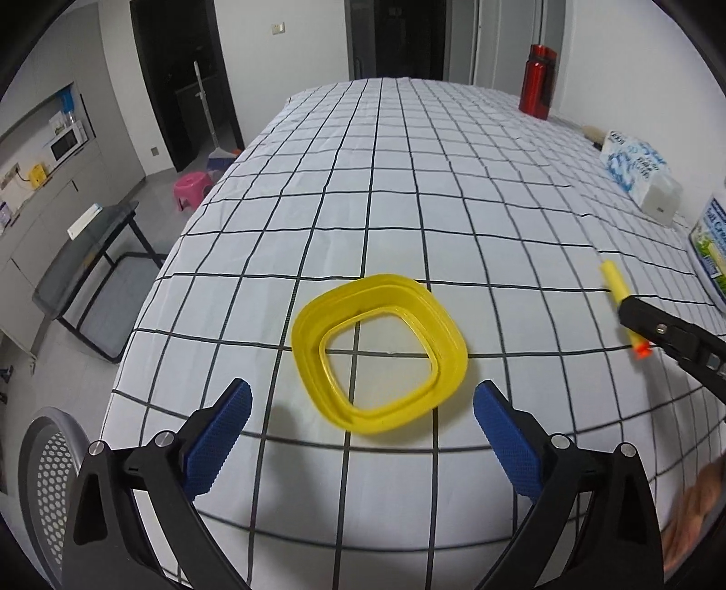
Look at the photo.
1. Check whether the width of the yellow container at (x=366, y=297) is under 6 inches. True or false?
True.
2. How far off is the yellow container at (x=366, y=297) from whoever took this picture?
5.6 inches.
